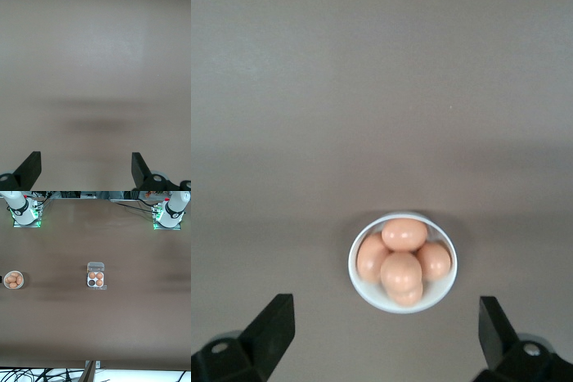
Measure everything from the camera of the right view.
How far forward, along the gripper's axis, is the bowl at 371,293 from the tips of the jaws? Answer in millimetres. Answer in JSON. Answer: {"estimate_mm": 193}
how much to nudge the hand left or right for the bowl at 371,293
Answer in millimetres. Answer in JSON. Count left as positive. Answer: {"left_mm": 31}
